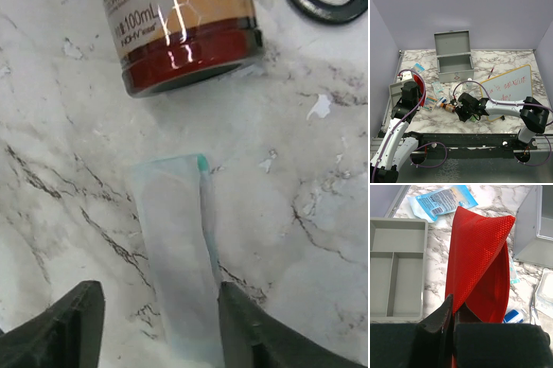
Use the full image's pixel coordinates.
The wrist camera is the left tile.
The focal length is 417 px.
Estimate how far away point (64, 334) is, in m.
0.10
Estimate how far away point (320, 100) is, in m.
0.15
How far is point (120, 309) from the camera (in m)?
0.19
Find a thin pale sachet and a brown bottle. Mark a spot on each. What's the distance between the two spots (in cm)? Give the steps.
Thin pale sachet: at (177, 256), depth ≈ 17.6 cm
Brown bottle: at (177, 23), depth ≈ 10.8 cm
Offset across the image ≈ 6.4 cm
Depth offset = 17.6 − 10.8 = 6.8 cm
Distance = √(offset across the image² + depth offset²) = √(6.4² + 6.8²) = 9.3 cm
